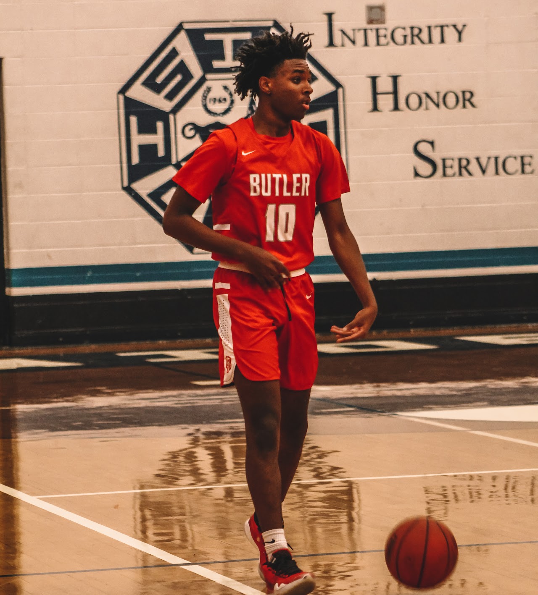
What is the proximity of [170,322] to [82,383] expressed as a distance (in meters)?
7.19

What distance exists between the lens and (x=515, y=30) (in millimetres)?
31250

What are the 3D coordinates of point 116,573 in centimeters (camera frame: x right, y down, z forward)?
(-63, 114, 1018)

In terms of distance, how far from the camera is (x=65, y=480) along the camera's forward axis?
47.1 ft

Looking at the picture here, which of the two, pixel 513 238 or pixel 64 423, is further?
pixel 513 238

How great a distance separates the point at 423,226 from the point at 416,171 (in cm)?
71

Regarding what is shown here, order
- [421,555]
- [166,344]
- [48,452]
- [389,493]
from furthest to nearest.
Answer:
[166,344] > [48,452] > [389,493] > [421,555]

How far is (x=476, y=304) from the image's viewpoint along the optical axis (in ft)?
104

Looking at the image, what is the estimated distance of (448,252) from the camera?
103ft

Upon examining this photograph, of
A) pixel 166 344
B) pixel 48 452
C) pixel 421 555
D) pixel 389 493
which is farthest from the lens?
pixel 166 344

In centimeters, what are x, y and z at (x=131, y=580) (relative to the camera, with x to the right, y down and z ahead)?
(-55, 114, 996)

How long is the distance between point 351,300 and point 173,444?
14705 mm

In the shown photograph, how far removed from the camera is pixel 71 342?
30109 millimetres

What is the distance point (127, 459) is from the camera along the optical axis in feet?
51.0

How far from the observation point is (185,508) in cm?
1255

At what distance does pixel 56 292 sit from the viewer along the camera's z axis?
1184 inches

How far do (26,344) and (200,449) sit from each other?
14.2 m

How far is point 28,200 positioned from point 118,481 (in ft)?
52.3

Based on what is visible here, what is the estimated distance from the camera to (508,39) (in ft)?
103

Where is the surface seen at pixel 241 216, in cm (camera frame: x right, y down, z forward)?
(-11, -33, 997)

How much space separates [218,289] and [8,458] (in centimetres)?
597

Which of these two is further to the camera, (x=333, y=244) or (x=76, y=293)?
(x=76, y=293)

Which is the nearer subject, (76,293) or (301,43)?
(301,43)
